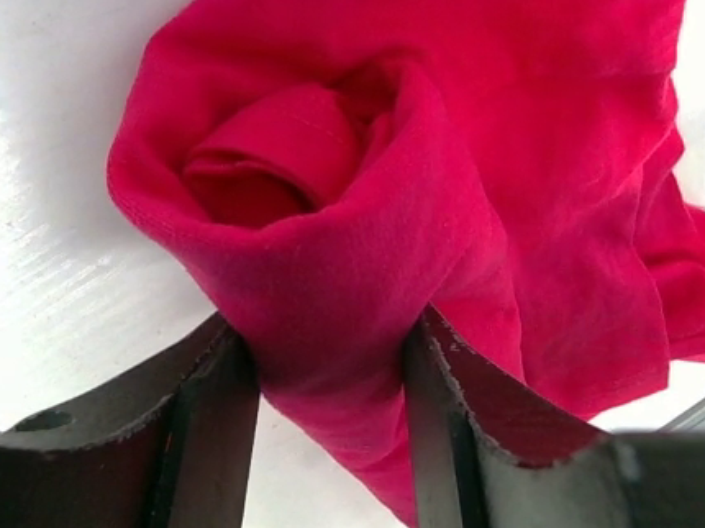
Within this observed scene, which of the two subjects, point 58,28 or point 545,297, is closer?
point 58,28

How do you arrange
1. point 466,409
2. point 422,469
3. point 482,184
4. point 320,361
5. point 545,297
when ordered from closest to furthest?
point 466,409 → point 422,469 → point 320,361 → point 482,184 → point 545,297

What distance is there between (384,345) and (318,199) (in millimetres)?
33

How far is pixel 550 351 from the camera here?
0.738 feet

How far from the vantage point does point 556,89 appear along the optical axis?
15.7 centimetres

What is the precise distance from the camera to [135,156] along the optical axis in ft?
0.405

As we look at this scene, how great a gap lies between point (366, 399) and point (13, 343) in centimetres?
8.6

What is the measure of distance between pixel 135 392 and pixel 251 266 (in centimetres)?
3.3

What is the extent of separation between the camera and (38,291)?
0.149m

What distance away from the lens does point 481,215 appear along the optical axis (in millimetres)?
147

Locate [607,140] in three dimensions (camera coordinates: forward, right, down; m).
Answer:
(0.165, 0.067, -0.032)

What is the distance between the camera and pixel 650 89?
0.539ft

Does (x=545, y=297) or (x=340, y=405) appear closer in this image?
(x=340, y=405)

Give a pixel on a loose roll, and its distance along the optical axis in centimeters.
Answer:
[313, 161], 12.9 centimeters

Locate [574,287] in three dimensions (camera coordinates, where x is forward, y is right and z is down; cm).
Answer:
(20.9, 7.3, 0.8)

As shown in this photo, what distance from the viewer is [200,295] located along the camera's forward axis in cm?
17.1

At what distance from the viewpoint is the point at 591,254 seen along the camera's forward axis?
0.205m

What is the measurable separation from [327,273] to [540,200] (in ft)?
0.256
